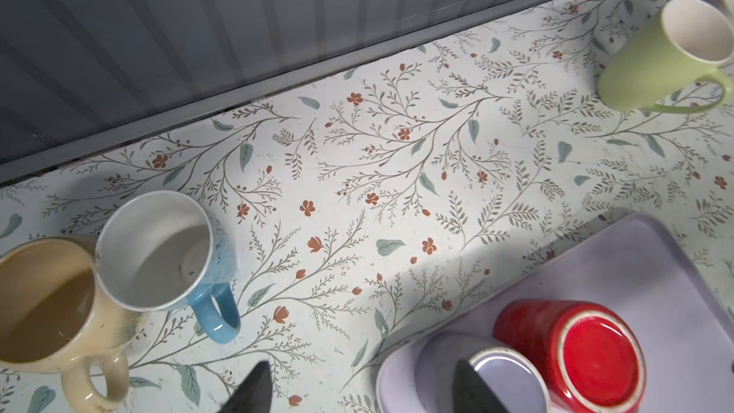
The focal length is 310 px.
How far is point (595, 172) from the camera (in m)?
0.39
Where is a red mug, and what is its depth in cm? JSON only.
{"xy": [575, 340], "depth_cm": 24.3}
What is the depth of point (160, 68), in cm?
34.0
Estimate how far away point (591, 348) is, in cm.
24.3
